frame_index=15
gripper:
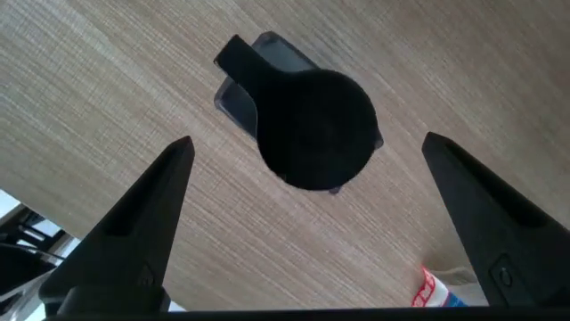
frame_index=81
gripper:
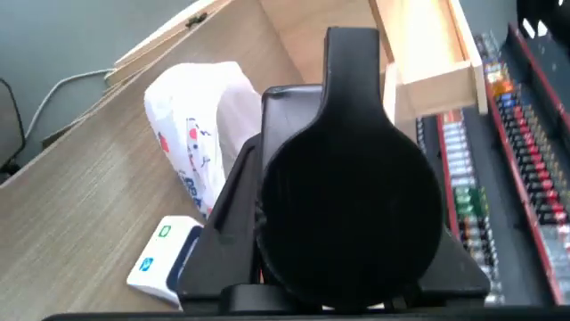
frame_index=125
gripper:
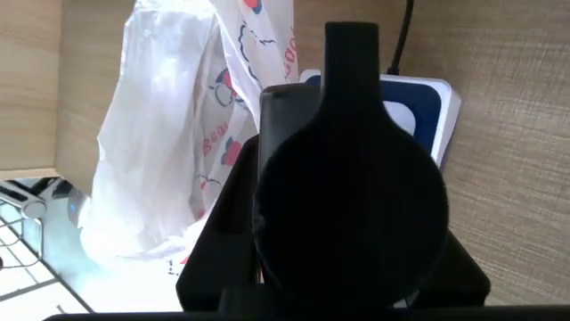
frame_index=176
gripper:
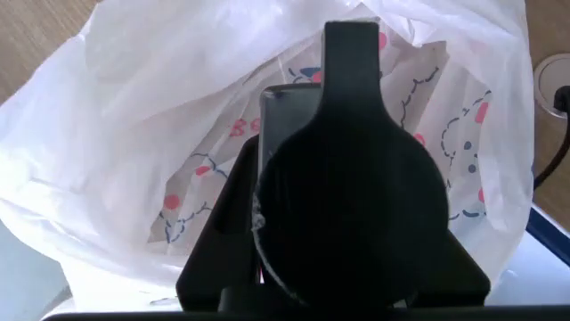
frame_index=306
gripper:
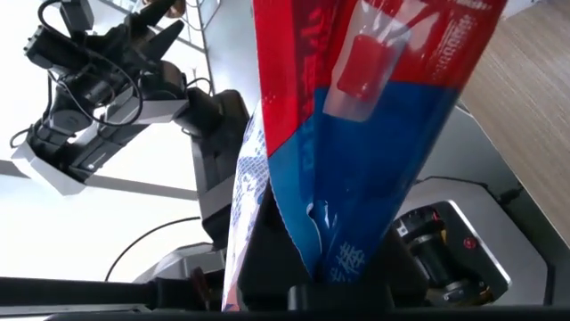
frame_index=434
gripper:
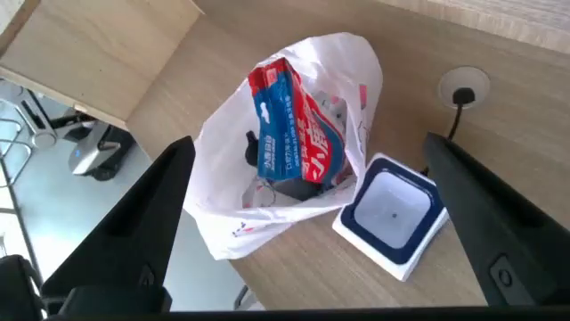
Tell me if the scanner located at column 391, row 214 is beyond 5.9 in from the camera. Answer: yes
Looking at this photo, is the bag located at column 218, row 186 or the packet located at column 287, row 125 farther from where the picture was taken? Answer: the bag
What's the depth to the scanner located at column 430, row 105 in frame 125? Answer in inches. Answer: 6.9 in
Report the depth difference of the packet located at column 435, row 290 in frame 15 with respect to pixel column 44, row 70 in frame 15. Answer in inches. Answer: 2.3 in
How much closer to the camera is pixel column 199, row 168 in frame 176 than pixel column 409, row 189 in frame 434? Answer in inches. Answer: 3.6 in
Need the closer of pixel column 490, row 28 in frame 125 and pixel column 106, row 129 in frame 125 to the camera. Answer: pixel column 490, row 28 in frame 125
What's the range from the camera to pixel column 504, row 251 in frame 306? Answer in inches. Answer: 33.2 in
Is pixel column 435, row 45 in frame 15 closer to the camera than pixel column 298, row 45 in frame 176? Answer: yes
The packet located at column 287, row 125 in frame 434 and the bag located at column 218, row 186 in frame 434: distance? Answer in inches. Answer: 7.7 in
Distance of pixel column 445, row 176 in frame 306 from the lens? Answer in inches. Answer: 40.2 in
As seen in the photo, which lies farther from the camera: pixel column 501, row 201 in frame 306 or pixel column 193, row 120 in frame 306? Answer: pixel column 501, row 201 in frame 306
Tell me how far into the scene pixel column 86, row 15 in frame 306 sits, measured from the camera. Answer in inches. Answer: 15.3 in
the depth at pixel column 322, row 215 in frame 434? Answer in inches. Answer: 15.8 in
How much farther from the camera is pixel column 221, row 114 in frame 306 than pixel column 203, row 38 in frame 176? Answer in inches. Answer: 14.1 in
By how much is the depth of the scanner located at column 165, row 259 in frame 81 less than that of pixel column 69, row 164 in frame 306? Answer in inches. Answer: 7.6 in
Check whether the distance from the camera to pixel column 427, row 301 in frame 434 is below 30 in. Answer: yes
